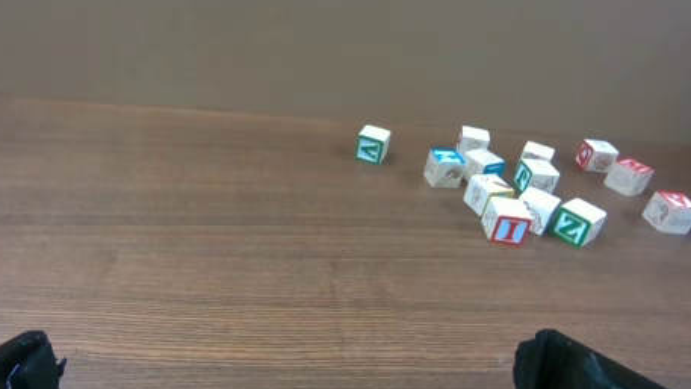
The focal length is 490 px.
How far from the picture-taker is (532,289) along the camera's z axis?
0.41 meters

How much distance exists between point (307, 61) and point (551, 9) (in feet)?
0.96

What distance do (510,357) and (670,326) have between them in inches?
5.75

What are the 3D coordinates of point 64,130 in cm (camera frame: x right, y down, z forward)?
(-30.6, -6.9, 50.1)

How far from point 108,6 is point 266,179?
0.895ft

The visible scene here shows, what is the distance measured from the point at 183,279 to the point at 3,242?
14.2 centimetres

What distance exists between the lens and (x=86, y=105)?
56.4cm

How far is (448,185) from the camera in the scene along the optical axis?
52.4 centimetres

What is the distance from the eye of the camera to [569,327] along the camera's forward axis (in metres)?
0.37

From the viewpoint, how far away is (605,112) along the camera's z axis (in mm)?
687

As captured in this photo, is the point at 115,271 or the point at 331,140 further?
the point at 331,140

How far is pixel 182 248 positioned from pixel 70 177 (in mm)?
151

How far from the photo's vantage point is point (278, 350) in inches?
12.13

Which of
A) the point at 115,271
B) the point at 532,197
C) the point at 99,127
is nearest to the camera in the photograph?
the point at 115,271

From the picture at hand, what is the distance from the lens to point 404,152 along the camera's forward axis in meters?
0.58

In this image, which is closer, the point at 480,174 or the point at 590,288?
the point at 590,288

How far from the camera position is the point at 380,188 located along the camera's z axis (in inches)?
19.78

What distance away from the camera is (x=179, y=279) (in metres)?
0.34

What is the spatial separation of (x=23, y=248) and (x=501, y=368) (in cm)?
34.6

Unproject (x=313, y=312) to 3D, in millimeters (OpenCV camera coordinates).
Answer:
(-23, 81, 341)

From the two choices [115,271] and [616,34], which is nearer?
[115,271]

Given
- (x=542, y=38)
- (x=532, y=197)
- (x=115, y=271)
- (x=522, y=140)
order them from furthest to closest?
(x=522, y=140)
(x=542, y=38)
(x=532, y=197)
(x=115, y=271)

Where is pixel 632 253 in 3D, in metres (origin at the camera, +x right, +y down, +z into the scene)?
(0.259, 0.053, 0.474)
